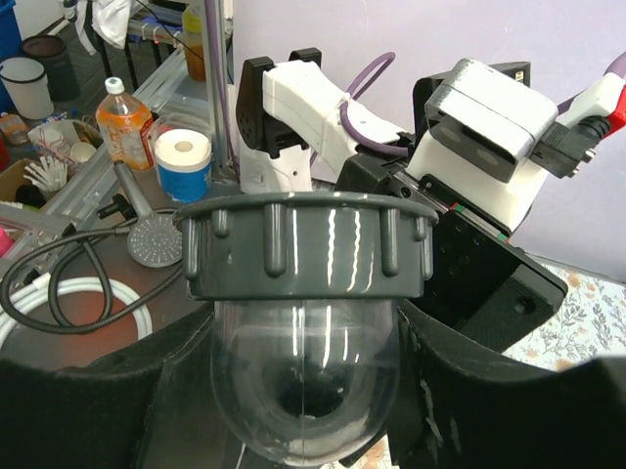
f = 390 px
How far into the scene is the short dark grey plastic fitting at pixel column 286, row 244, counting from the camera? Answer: Maybe 3.6 inches.
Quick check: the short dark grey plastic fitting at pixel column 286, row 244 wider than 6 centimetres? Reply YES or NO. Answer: NO.
